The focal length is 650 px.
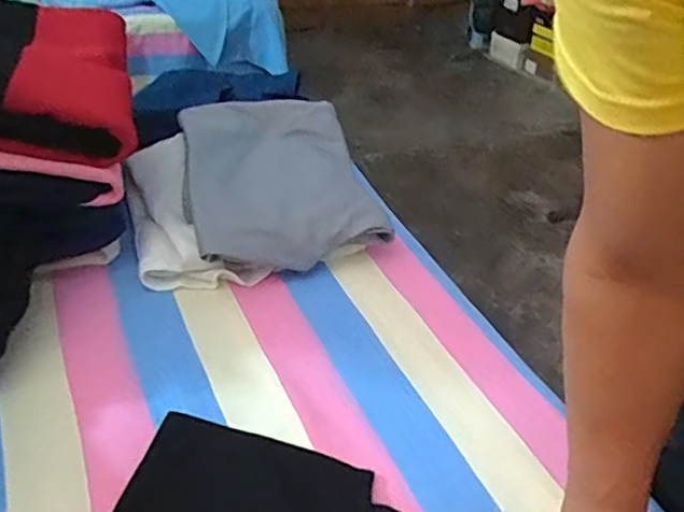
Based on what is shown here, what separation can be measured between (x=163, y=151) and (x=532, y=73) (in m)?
2.01

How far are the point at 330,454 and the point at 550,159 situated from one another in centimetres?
165.1

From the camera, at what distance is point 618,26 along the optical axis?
254 mm

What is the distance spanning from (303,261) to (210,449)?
232 millimetres

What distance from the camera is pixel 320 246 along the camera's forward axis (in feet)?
2.23

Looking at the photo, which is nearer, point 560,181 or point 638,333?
point 638,333

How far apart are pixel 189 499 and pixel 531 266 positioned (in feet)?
4.08

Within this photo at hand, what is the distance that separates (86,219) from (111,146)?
0.252 feet

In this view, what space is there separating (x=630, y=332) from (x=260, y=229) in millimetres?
401

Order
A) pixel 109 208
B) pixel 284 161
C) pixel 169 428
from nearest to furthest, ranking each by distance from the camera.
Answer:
pixel 169 428, pixel 109 208, pixel 284 161

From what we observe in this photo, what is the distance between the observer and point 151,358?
586 millimetres

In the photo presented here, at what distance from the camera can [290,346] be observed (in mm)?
595

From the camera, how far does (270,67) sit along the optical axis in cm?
162.5

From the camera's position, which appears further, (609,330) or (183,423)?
(183,423)

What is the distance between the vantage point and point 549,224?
1707 mm

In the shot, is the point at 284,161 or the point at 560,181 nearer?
the point at 284,161

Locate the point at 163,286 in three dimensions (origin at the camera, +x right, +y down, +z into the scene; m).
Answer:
(-0.179, 0.031, 0.653)

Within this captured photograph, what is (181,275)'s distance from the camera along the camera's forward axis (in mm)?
658

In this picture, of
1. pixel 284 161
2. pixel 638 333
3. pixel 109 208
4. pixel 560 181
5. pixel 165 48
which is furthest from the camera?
pixel 560 181

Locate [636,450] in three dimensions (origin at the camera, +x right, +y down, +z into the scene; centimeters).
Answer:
(17.6, 11.6, 38.9)

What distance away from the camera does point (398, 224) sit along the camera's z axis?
0.71 meters

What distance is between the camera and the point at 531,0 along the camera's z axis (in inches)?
94.59

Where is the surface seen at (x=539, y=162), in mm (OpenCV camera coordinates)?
(601, -284, 1984)
